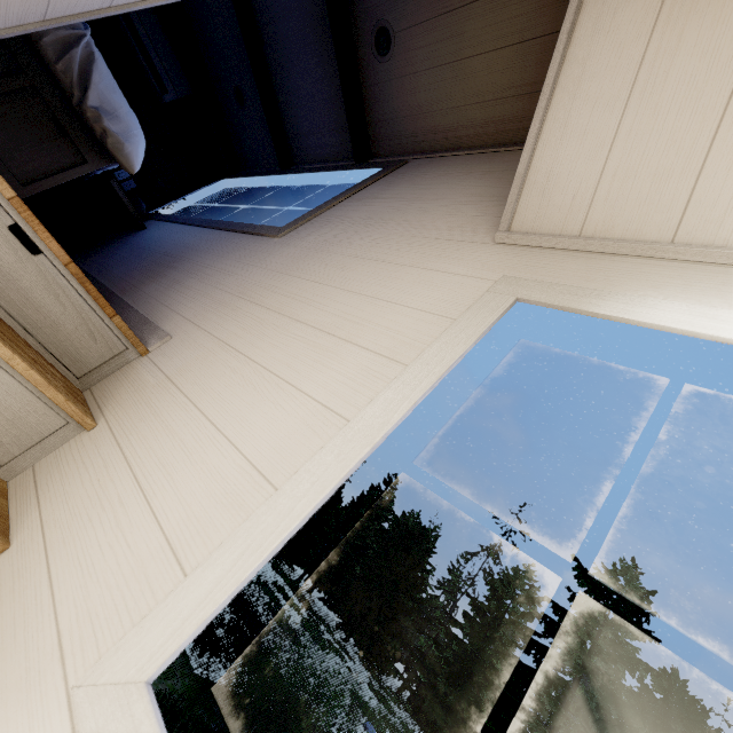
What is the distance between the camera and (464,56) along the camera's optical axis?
2.09 meters

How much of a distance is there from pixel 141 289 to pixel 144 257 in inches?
27.9

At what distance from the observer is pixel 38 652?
0.66 meters

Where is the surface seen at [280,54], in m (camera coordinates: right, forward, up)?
(-0.72, 3.07, 2.61)

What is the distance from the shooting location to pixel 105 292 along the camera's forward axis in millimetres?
2174

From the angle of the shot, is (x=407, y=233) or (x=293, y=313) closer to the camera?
(x=293, y=313)

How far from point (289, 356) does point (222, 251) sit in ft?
4.55

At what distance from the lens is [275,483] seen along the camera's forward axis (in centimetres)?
80

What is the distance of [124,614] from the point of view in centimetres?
67

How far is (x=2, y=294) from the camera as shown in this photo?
1.14m

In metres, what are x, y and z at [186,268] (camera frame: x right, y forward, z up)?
(-1.06, 2.15, 0.57)

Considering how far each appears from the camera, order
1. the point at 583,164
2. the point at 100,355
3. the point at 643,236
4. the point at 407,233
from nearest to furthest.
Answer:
the point at 643,236, the point at 583,164, the point at 100,355, the point at 407,233

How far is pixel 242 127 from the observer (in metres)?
3.99

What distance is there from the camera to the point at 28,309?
3.91 ft

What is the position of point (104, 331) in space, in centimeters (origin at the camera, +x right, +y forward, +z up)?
(-97, 135, 13)

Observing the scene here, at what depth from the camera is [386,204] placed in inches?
79.0

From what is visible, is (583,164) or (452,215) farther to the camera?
(452,215)

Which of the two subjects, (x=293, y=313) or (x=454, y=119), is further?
(x=454, y=119)

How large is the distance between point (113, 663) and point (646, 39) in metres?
1.93

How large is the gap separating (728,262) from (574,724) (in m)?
40.2

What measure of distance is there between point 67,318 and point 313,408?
3.26 ft

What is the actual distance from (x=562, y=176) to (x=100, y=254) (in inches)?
138

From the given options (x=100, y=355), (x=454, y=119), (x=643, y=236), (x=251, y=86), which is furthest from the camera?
(x=251, y=86)
